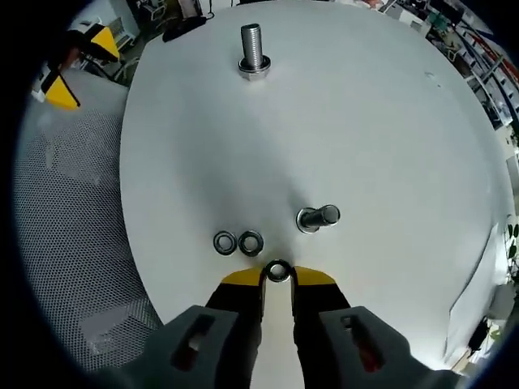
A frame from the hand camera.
Query: Planning a pinch grasp: is the washer at column 249, row 234 narrower than the 8.2 millimeters finger gap?
Result: no
Query: depth of the washer at column 249, row 234
Result: 128 millimeters
